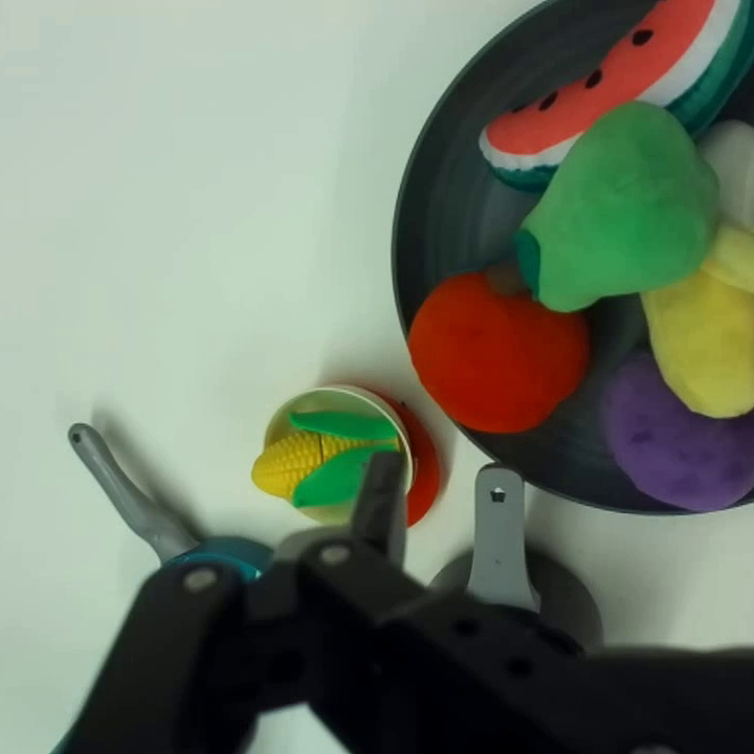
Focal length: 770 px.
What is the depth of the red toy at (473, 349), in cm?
35.0
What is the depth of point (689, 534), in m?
0.44
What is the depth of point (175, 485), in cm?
48.3
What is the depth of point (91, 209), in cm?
42.6
